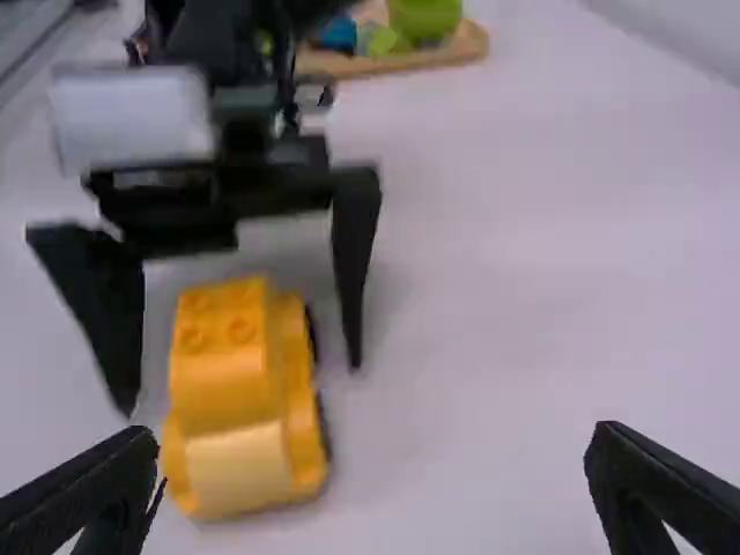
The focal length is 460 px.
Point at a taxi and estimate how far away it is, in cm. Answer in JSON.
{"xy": [236, 399], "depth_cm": 15.0}
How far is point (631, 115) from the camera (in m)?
0.367
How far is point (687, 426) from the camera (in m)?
0.184
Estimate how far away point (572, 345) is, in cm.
21.5
